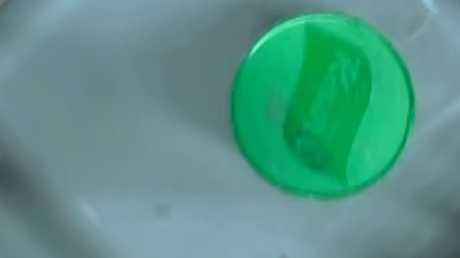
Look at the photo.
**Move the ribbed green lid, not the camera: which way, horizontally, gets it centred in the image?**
left

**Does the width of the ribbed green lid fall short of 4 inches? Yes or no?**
yes

